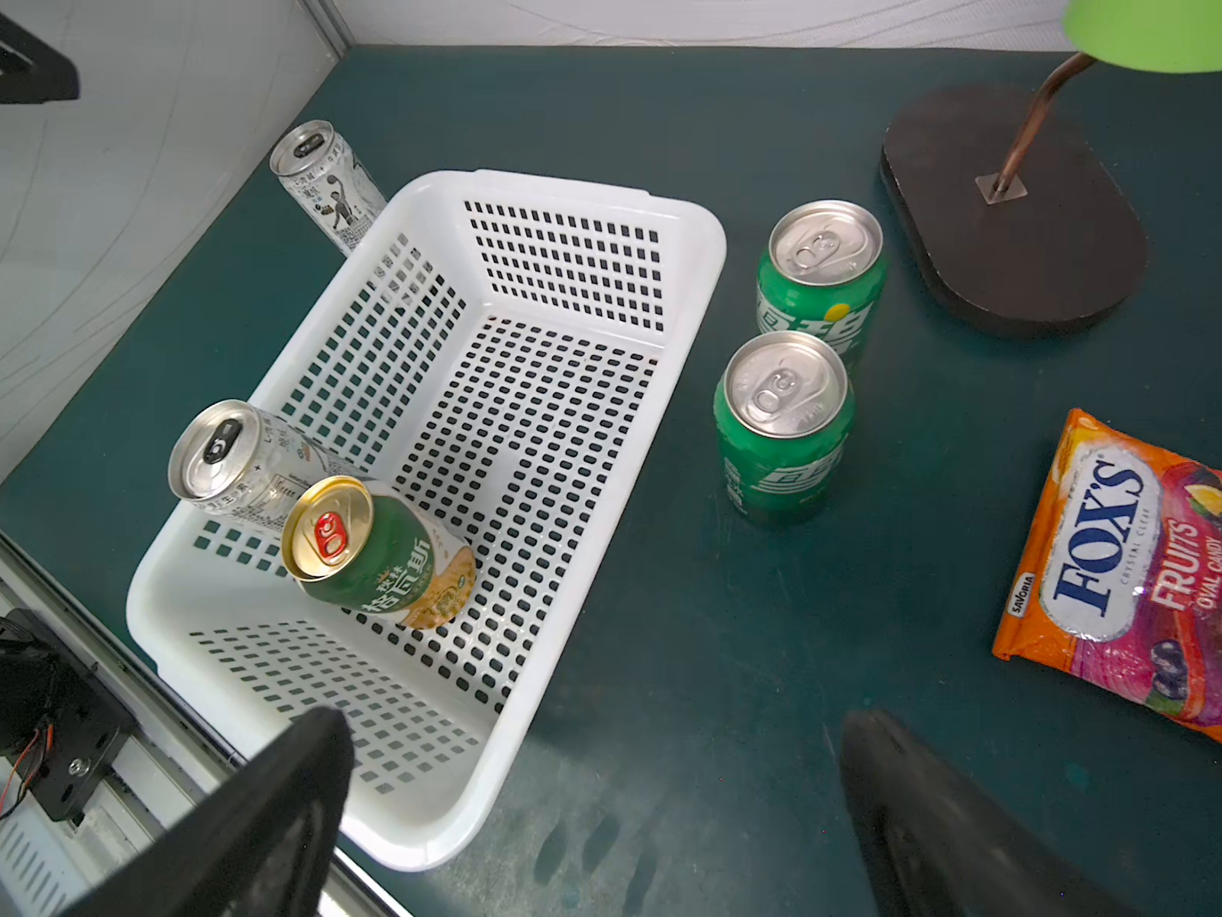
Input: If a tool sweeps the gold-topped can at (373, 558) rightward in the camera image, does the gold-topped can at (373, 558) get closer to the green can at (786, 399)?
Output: Yes.
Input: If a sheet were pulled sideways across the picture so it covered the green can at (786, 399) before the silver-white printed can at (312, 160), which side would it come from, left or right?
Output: Right.
